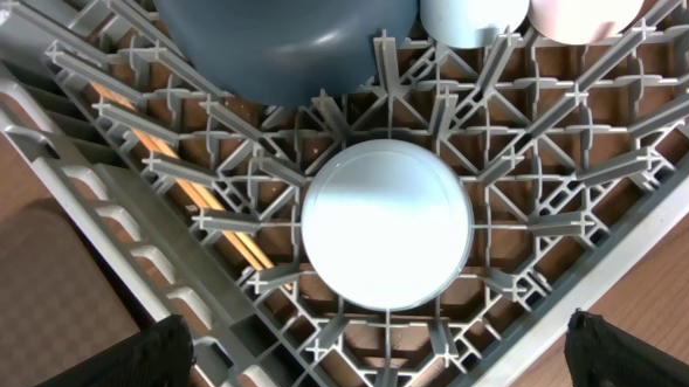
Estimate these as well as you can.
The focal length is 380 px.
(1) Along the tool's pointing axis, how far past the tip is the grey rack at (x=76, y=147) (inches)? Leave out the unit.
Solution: 8.2
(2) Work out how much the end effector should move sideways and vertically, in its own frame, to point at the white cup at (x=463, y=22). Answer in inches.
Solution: right by 2.4, up by 3.1
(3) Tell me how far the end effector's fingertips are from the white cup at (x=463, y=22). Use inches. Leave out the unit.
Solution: 9.0
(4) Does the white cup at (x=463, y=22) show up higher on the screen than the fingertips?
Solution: yes
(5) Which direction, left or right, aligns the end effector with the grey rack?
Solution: left
